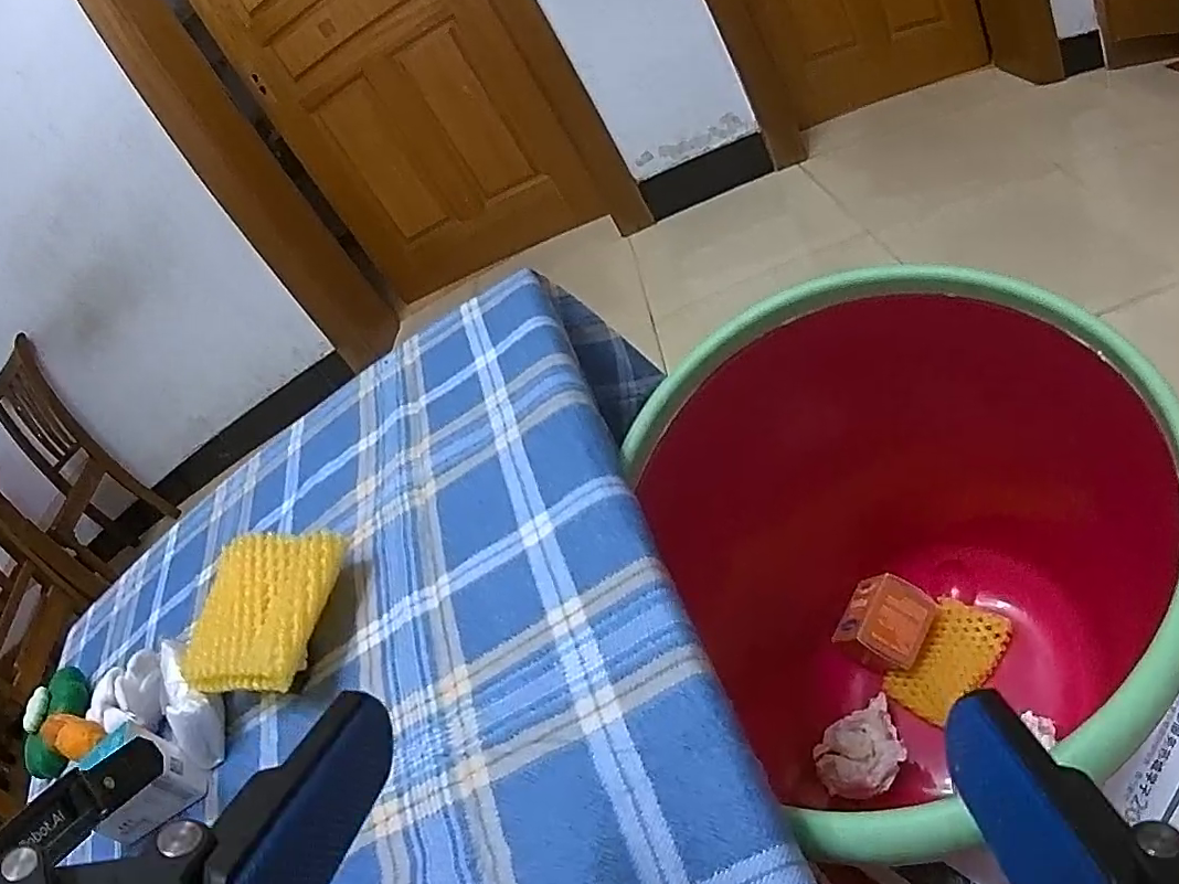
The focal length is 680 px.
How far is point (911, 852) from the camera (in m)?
0.158
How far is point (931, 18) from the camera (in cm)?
155.4
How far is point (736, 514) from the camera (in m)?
0.363
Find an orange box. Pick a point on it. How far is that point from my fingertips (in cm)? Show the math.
Where the fingertips would meet: pixel (671, 690), depth: about 12.9 cm
Orange box: pixel (887, 620), depth: about 40.8 cm
Forward = object depth - fingertip depth = 40.8 - 12.9 = 27.9 cm
Right of the fingertips: about 13.8 cm
Down from the fingertips: about 3.7 cm
Total distance = sqrt(forward^2 + right^2 + down^2) = sqrt(27.9^2 + 13.8^2 + 3.7^2) = 31.3 cm
